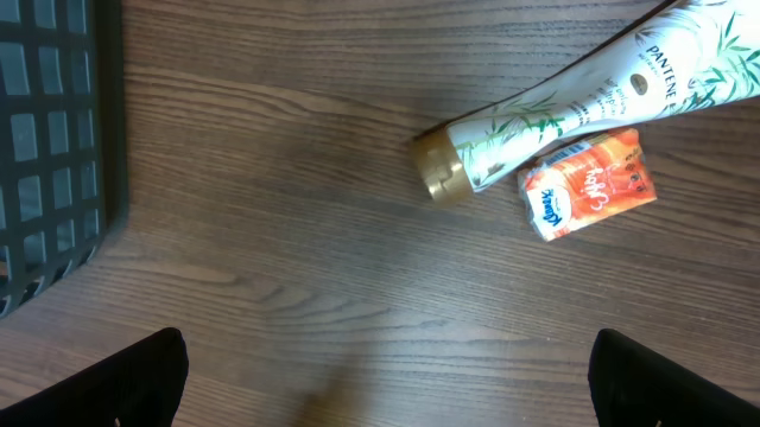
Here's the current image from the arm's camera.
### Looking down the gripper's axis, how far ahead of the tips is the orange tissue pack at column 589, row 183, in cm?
14.7 cm

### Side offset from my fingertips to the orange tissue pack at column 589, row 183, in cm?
12.7 cm to the right

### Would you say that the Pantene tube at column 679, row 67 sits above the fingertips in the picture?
yes

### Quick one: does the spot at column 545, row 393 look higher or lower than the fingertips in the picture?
lower

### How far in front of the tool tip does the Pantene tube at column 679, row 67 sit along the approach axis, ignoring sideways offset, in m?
0.142 m

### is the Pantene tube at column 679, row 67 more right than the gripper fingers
yes

